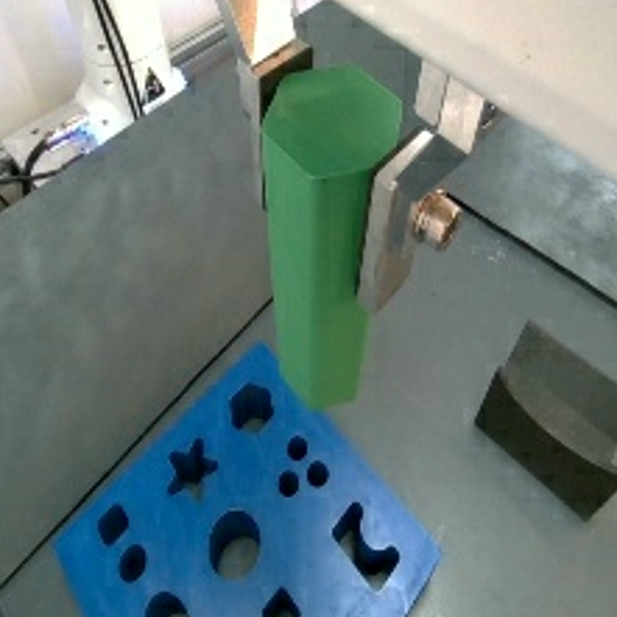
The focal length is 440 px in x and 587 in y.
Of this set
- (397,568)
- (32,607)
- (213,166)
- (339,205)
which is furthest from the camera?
(213,166)

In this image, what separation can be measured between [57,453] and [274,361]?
218 mm

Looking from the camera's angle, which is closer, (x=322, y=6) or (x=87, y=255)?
(x=87, y=255)

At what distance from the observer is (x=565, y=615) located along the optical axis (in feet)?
1.22

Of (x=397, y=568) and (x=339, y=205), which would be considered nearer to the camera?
(x=339, y=205)

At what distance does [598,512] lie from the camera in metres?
0.42

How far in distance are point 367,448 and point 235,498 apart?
14.6 centimetres

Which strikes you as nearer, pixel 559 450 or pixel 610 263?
pixel 559 450

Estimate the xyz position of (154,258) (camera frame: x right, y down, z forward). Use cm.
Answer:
(-16.4, -4.0, 46.3)

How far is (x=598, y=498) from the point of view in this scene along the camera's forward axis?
1.279 ft

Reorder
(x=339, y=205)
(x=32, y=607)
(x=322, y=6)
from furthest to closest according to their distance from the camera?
(x=322, y=6) → (x=32, y=607) → (x=339, y=205)

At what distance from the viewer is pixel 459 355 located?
0.51 metres

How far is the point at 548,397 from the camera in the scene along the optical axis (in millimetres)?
472

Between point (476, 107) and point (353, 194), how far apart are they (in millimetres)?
35

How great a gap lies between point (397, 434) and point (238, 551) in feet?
0.60

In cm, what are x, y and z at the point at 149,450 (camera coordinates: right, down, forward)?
(-14.6, 9.8, 39.5)

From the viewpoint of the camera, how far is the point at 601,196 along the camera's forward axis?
0.55m

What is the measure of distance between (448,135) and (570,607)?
40.6cm

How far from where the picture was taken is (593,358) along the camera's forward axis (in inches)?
19.91

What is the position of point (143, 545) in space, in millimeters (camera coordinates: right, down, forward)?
(-136, 147, 353)

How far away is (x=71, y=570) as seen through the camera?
34.3cm

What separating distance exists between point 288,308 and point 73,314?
33.6 cm

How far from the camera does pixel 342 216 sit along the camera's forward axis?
0.12m
